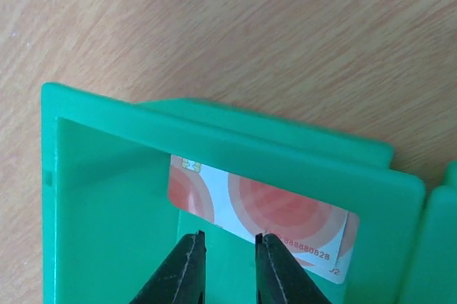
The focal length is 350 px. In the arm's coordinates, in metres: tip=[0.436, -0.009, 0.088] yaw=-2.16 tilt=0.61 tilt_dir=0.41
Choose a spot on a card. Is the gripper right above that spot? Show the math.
Card: at (316, 229)
Going straight down, the gripper lands at: (300, 195)
Offset right in the picture ≈ 0.007 m
Offset up in the picture ≈ -0.014 m
Picture right, in the arm's axes = (cos(yaw), sin(yaw)) = (cos(-2.16), sin(-2.16)) = (-0.556, -0.831)
Picture up, in the arm's axes = (-sin(yaw), cos(yaw)) = (0.831, -0.556)
Move = offset right × picture right + offset up × picture up = 0.007 × (-0.556, -0.831) + (-0.014) × (0.831, -0.556) = (-0.016, 0.002) m
Target = tip + move = (0.436, -0.009) + (-0.016, 0.002) = (0.420, -0.007) m
Distance to move = √((-0.016)² + 0.002²) = 0.016 m
Lined up (within 0.02 m)? 0.016 < 0.02, so yes
